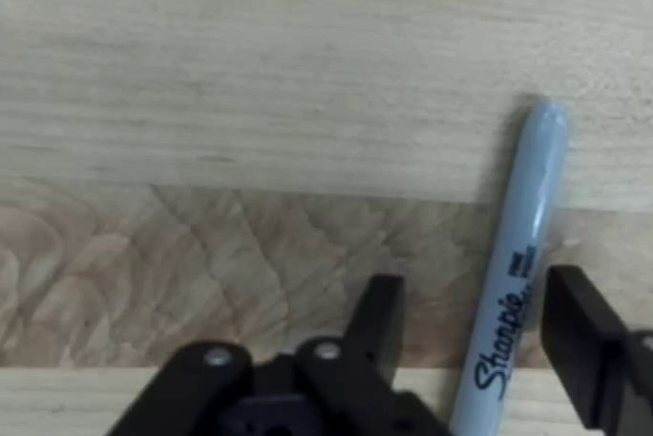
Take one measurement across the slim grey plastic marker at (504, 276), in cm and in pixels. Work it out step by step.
True size ≈ 1.1 cm
Edges: (486, 272), (532, 284)
Size in the image = √((532 - 486)² + (284 - 272)²) = 48 px
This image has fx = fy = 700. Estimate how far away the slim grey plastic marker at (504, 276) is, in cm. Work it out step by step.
Depth = focal length × true size / size in the image = 700 × 1.1 / 48 = 16.0 cm
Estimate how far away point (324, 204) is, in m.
0.16
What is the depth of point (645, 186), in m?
0.17
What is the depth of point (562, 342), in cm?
15.9
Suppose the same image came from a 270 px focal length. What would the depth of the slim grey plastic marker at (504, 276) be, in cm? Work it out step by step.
Depth = focal length × true size / size in the image = 270 × 1.1 / 48 = 6.2 cm
